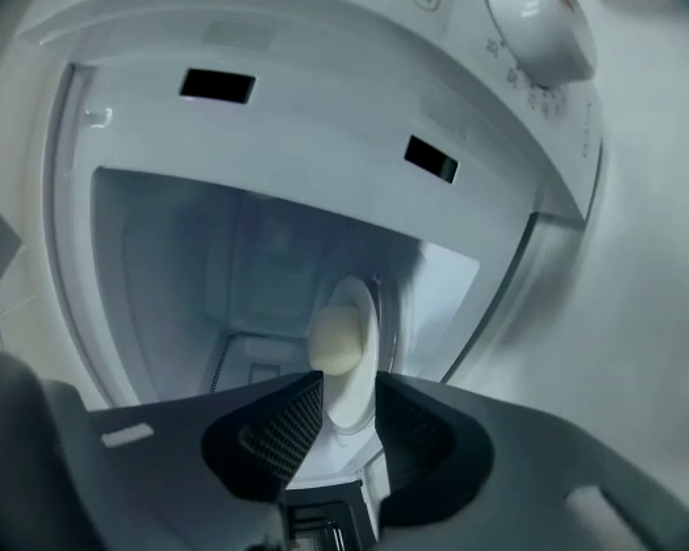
Looking through the camera, the spot at x=211, y=191 is about 22.6 centimeters away.
Measured from the camera, the spot at x=245, y=392 is 6.7 centimeters away.
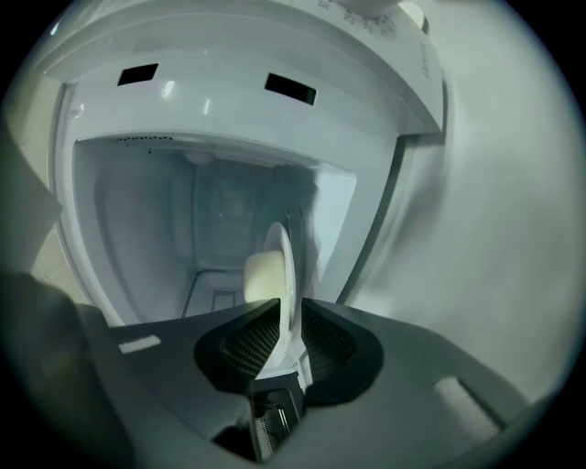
Looking through the camera, the spot at x=179, y=251 is about 26.8 centimeters away.
Measured from the camera, the spot at x=209, y=297 is 28.8 centimeters away.
